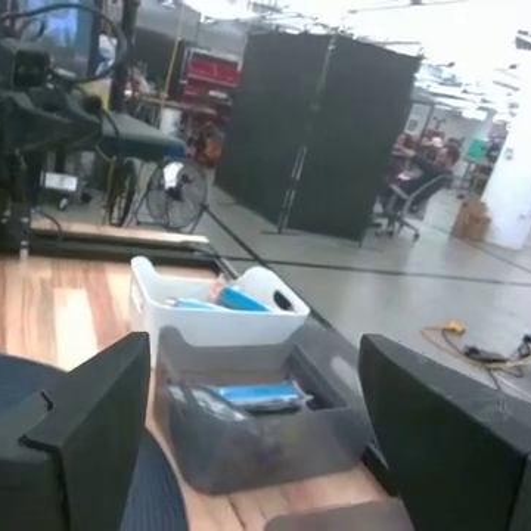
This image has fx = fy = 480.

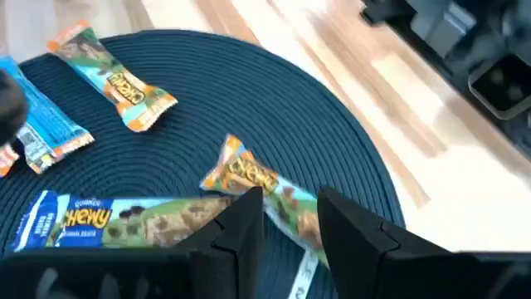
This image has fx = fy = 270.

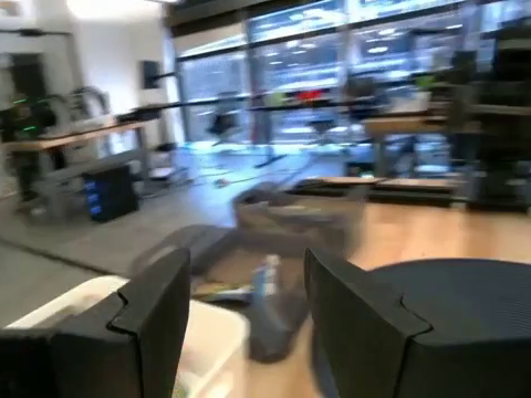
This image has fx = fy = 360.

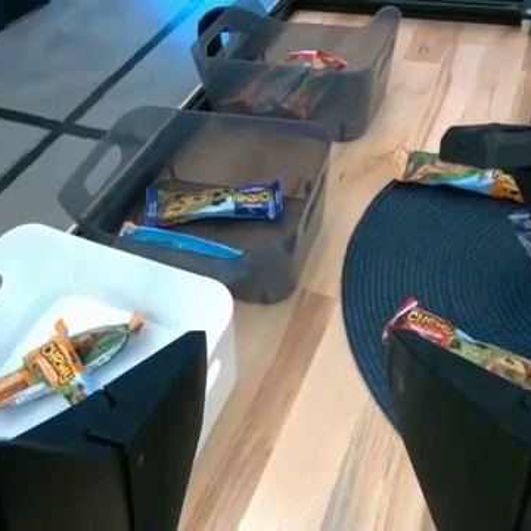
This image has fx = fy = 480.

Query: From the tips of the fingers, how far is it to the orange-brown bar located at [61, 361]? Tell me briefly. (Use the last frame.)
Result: 10.4 inches from the fingertips.
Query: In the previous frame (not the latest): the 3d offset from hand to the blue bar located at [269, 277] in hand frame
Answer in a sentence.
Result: The blue bar located at [269, 277] is 1.9 inches to the right, 6.6 inches down and 10.4 inches forward.
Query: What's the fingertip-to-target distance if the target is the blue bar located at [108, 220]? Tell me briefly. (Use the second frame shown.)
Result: Looks like 4.9 inches.
